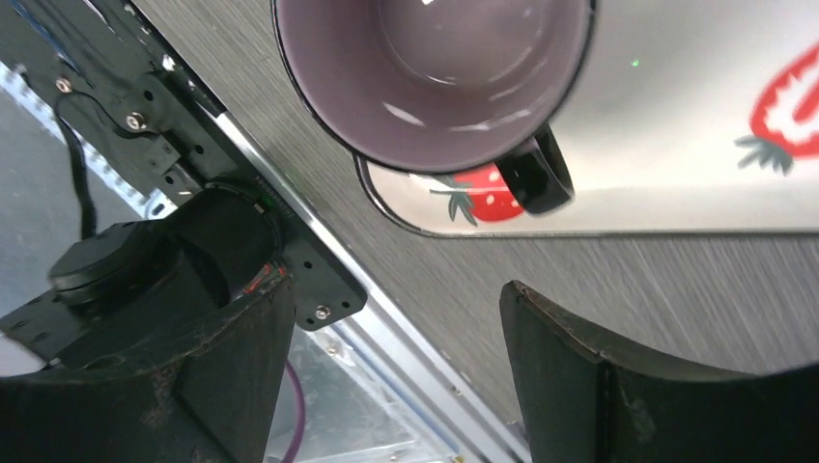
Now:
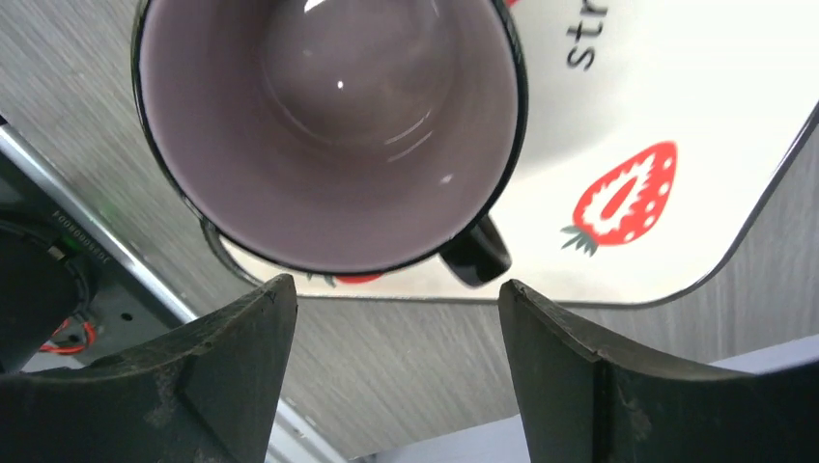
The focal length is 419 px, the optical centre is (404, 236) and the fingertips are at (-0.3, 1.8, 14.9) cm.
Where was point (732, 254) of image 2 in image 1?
out of view
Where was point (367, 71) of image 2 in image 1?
[472, 15]
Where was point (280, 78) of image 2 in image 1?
[397, 30]
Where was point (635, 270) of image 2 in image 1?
out of view
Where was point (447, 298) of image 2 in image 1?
[595, 233]
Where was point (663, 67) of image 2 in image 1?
out of view
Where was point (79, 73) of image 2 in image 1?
[267, 59]
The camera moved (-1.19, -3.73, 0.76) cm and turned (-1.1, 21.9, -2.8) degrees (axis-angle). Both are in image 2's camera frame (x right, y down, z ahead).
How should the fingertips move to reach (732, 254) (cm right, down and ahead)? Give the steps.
In image 1: out of view, so can't triangulate
Depth by eye ≈ 21.4 cm
Right of the camera ≈ 17.0 cm
Down from the camera ≈ 0.9 cm
From the fingertips = (right, down, depth) - fingertips = (17.0, 0.9, 21.4) - (-0.3, 1.8, 14.9) = (17.3, -0.9, 6.5) cm
Between the fingers? no
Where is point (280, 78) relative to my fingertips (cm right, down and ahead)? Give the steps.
In image 1: (397, 30)
Lens distortion: small
Without the rotation = (397, 30) rotated by (1.1, -21.9, 2.8) degrees = (238, -2)
Disparity in y = -2 - 78 = -80 px
Pixels from centre = -2 - 236 = -238 px
Depth = (focal length * move down - pixels from centre * move ahead) / disparity = (419 * (-3.73) - (-238) * 0.76) / (-80) = (-1562.87 - (-180.88)) / (-80) = -1381.99 / (-80) = 17.3 cm
Right of the camera = (x - centre x) * depth / focal length = (280 - 404) * 17.3 / 419 = -5.1 cm
Down from the camera = (y - centre y) * depth / focal length = (78 - 236) * 17.3 / 419 = -6.5 cm
From the fingertips = (right, down, depth) - fingertips = (-5.1, -6.5, 17.3) - (-0.3, 1.8, 14.9) = (-4.8, -8.3, 2.4) cm
Between the fingers? no
